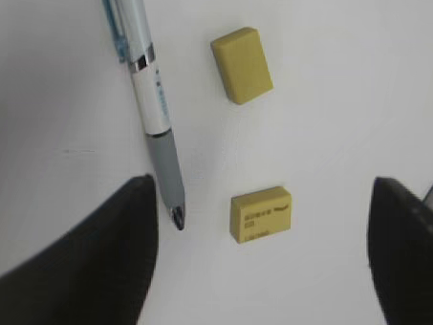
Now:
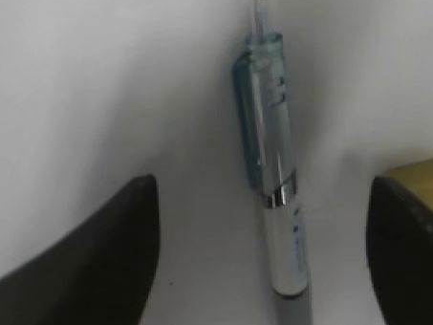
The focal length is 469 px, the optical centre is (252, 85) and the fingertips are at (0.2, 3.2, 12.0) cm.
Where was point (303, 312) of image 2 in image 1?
[169, 145]
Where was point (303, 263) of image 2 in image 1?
[166, 108]
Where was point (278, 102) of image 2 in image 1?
out of view
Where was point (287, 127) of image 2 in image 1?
[143, 11]
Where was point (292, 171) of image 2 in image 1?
[149, 44]
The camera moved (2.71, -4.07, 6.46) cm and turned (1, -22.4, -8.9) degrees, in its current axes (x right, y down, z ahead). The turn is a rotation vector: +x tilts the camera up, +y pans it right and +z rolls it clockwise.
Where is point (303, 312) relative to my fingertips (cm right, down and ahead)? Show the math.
Match in image 1: (169, 145)
Lens distortion: small
Corrected for the turn = (169, 145) rotated by (-1, 22.4, 8.9) degrees = (345, 154)
Parallax in y = 154 - 312 = -158 px
Pixels from centre = 154 - 85 = 69 px
Depth = (focal length · move down - pixels from centre · move ahead) / parallax = (469 · (-4.07) - 69 · 6.46) / (-158) = (-1908.83 - 445.74) / (-158) = -2354.57 / (-158) = 14.9 cm
Right of the camera = (x - centre x) · depth / focal length = (303 - 252) · 14.9 / 469 = 1.6 cm
Down from the camera = (y - centre y) · depth / focal length = (312 - 85) · 14.9 / 469 = 7.2 cm
Offset = (right, down, depth) - fingertips = (1.6, 7.2, 14.9) - (0.2, 3.2, 12.0) = (1.4, 4.0, 2.9) cm
If I closed now, would that point be between the fingertips? no
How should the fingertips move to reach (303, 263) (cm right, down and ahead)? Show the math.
Match in image 1: (166, 108)
Lens distortion: small
Corrected for the turn = (166, 108) rotated by (-1, 22.4, 8.9) degrees = (348, 117)
Parallax in y = 117 - 263 = -146 px
Pixels from centre = 117 - 85 = 32 px
Depth = (focal length · move down - pixels from centre · move ahead) / parallax = (469 · (-4.07) - 32 · 6.46) / (-146) = (-1908.83 - 206.72) / (-146) = -2115.55 / (-146) = 14.5 cm
Right of the camera = (x - centre x) · depth / focal length = (303 - 252) · 14.5 / 469 = 1.6 cm
Down from the camera = (y - centre y) · depth / focal length = (263 - 85) · 14.5 / 469 = 5.5 cm
Offset = (right, down, depth) - fingertips = (1.6, 5.5, 14.5) - (0.2, 3.2, 12.0) = (1.4, 2.3, 2.5) cm
If I closed now, would that point be between the fingertips? no
